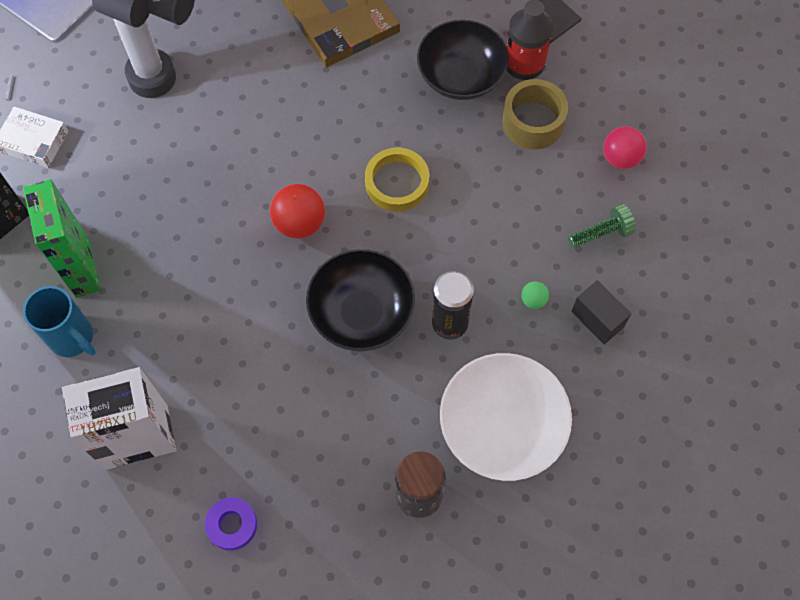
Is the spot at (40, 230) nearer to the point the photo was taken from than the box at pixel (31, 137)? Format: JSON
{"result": true}
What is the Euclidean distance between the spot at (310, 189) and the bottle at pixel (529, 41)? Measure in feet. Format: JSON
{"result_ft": 1.3}
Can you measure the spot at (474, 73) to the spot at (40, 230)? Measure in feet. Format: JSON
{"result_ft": 2.4}
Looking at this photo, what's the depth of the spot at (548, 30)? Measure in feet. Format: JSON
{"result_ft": 5.3}
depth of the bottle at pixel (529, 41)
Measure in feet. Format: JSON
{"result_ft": 5.3}
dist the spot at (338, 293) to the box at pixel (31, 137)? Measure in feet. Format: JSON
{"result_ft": 1.8}
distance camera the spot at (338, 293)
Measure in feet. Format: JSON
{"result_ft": 5.1}
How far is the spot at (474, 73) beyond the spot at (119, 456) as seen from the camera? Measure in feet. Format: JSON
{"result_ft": 0.9}
